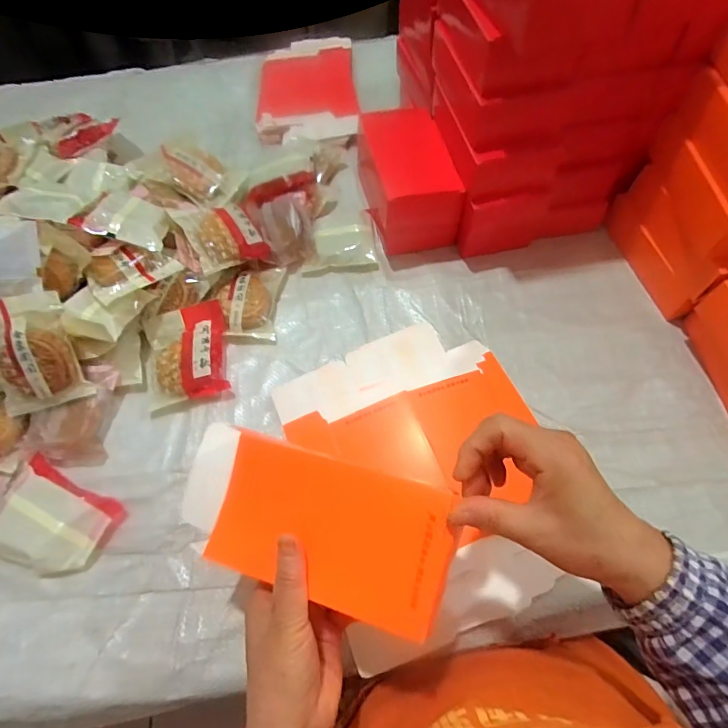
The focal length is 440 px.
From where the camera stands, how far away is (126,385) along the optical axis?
514 mm

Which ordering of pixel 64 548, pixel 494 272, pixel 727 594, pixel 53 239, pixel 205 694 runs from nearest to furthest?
pixel 727 594 < pixel 205 694 < pixel 64 548 < pixel 53 239 < pixel 494 272

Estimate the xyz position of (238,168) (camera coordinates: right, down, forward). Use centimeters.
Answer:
(-17.5, -27.2, 62.0)

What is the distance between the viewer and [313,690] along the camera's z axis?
277 mm

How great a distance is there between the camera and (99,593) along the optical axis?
428 millimetres

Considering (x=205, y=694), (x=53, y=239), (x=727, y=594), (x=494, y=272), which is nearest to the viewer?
(x=727, y=594)

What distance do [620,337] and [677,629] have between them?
0.351m

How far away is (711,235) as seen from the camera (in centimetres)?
44.7

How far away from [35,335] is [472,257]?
509mm

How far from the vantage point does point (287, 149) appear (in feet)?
2.087

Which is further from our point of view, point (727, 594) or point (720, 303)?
point (720, 303)

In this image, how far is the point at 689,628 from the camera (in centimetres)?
25.9

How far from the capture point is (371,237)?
591mm

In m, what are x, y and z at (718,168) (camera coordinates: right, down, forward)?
(0.345, -0.191, 0.433)

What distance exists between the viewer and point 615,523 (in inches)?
10.28

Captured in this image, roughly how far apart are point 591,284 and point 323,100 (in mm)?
496

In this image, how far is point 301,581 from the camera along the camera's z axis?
29.2 centimetres

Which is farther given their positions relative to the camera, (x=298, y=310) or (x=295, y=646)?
(x=298, y=310)

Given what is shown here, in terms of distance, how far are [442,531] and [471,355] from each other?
0.882 feet

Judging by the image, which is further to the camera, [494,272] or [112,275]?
[494,272]

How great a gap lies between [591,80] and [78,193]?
601 mm

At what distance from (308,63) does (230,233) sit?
42.5 cm

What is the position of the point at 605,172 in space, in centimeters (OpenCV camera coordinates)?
(28.0, -22.3, 51.6)
